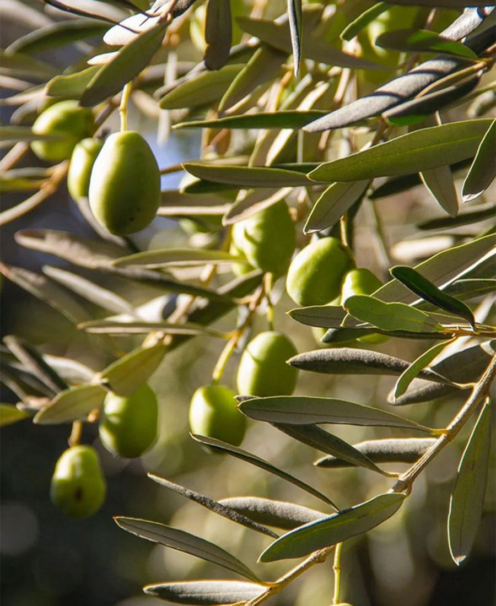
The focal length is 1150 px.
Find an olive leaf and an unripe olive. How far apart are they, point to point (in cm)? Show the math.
Olive leaf: at (470, 489), depth ≈ 27.6 cm
Unripe olive: at (125, 183), depth ≈ 29.4 cm
Offset in the image plane ≈ 11.3 cm
Depth offset = 29.4 - 27.6 = 1.8 cm
Straight-line distance = sqrt(offset in the image plane^2 + depth offset^2) = sqrt(11.3^2 + 1.8^2) = 11.4 cm
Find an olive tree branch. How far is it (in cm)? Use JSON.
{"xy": [451, 428], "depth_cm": 26.5}
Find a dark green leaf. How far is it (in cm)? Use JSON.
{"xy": [322, 412], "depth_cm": 26.3}
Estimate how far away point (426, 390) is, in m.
0.292
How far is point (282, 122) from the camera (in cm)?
28.7
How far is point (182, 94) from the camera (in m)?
0.320
